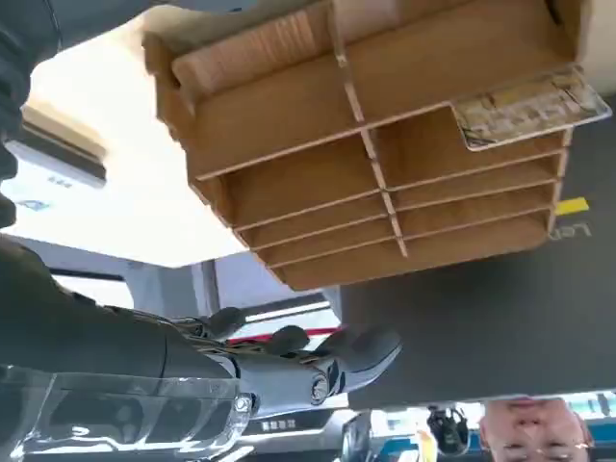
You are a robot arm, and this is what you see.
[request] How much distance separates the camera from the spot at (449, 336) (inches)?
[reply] 12.6 in
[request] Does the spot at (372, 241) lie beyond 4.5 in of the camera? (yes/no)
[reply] yes
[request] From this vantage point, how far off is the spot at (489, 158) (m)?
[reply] 0.232 m
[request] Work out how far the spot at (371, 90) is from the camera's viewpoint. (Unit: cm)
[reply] 20.9 cm
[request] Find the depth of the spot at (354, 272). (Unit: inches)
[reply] 12.3 in
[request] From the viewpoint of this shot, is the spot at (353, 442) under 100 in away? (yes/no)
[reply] no
